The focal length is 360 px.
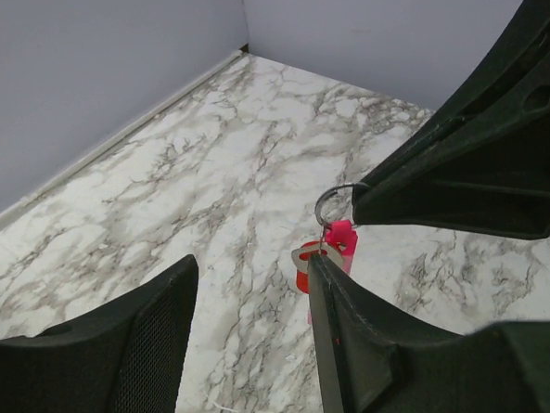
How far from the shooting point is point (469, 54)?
0.592 meters

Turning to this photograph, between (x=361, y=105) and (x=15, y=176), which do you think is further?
(x=361, y=105)

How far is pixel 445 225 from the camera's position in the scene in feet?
0.538

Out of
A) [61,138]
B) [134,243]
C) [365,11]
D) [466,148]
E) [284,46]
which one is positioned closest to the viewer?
[466,148]

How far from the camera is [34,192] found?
548 millimetres

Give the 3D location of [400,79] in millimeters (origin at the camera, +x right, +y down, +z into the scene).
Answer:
(234, -237, 686)

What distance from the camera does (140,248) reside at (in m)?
0.469

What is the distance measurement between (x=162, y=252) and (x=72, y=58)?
1.066 feet

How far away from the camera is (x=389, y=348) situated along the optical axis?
0.053 m

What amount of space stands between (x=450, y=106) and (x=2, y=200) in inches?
23.81

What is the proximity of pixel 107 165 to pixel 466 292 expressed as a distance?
54.1cm

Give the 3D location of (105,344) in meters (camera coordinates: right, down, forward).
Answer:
(-0.030, 0.025, 0.063)

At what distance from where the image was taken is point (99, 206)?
0.521 meters

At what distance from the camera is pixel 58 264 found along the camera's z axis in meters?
0.456

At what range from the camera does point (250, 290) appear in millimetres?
423

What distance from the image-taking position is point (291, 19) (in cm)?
74.5

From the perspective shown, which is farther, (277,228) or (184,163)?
(184,163)

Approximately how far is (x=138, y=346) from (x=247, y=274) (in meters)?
0.364

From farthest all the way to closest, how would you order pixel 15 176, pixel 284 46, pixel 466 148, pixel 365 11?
1. pixel 284 46
2. pixel 365 11
3. pixel 15 176
4. pixel 466 148

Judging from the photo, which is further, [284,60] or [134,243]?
[284,60]

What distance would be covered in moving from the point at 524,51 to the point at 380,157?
442mm

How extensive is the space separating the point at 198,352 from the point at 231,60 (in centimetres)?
62.5

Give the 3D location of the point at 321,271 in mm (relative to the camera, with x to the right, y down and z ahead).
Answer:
(15, 22, 121)
